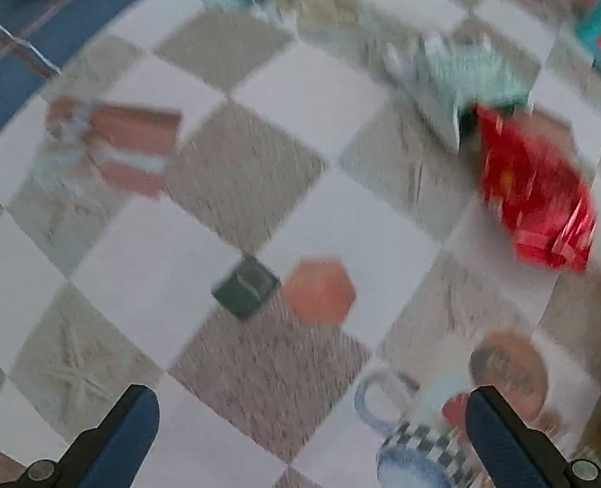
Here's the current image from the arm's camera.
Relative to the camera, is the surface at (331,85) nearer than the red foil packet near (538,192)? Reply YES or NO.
NO
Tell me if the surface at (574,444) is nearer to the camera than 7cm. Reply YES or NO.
NO
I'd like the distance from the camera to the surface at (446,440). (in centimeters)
Around 14.9cm.
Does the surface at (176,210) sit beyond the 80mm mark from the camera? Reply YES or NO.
YES
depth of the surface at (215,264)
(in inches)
Roughly 6.6in.
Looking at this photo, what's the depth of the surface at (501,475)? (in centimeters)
Maybe 7.7cm.
